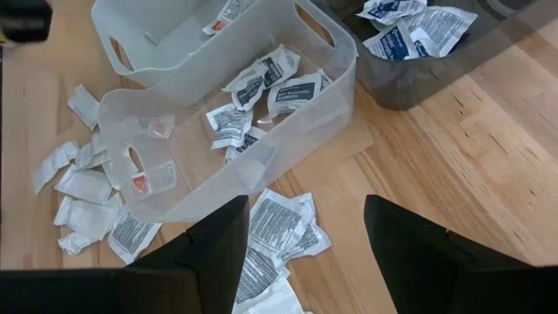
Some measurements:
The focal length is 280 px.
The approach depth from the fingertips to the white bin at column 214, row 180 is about 7.5 cm.
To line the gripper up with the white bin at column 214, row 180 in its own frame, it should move 5.8 cm left and 2.4 cm down.
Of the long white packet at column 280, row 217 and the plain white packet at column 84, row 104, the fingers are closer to the long white packet.
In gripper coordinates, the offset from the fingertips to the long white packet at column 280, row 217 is 1.5 cm left, 7.5 cm down and 10.9 cm forward.
